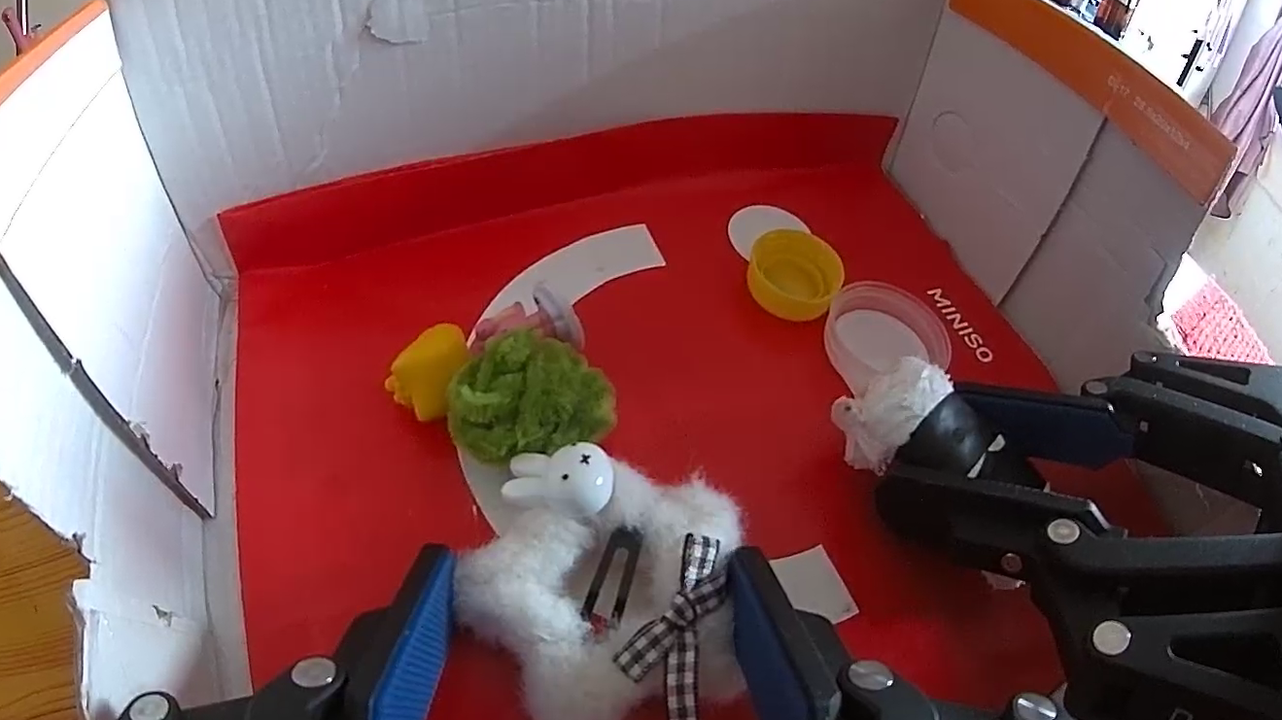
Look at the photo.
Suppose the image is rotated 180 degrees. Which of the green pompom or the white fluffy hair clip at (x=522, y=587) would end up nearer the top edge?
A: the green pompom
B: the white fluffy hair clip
B

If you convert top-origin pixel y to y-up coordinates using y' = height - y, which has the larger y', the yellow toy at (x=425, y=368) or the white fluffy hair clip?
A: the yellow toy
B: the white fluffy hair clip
A

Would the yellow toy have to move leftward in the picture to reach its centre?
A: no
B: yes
A

